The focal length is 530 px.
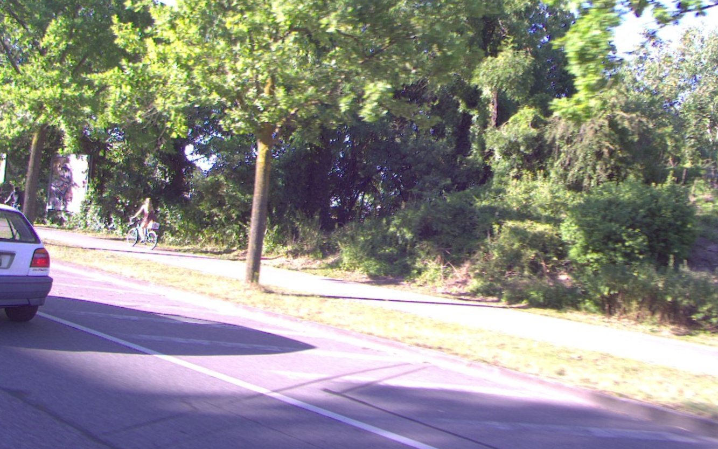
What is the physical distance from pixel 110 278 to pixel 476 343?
26.5 ft

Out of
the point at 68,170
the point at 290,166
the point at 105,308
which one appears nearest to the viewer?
the point at 105,308

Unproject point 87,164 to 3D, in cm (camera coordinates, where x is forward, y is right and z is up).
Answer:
(2787, -1360, 287)

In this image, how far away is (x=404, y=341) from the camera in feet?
25.7

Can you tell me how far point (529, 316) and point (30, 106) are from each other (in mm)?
12970

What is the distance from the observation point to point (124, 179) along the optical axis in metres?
23.5

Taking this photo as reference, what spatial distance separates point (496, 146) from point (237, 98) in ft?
33.1

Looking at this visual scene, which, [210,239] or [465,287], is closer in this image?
[465,287]

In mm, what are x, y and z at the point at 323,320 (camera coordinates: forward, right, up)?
(8864, -579, -1545)

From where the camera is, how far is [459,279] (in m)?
15.6

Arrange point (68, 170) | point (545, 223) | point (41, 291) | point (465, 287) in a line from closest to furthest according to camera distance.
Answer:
point (41, 291), point (465, 287), point (545, 223), point (68, 170)

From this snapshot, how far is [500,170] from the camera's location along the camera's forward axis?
19928 millimetres

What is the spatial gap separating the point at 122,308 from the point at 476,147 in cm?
1579

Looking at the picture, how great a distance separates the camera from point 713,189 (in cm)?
1777

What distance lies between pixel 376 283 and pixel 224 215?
7.76m

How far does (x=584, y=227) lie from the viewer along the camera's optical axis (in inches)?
565

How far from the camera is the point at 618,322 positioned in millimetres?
12111

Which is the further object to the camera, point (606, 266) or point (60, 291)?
point (606, 266)

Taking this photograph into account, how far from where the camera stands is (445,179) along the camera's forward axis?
20679mm

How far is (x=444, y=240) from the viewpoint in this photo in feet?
55.8

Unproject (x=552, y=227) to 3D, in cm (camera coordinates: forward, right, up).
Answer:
(1605, 596, -8)

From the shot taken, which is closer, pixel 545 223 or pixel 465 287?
pixel 465 287

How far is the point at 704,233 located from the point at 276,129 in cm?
1307
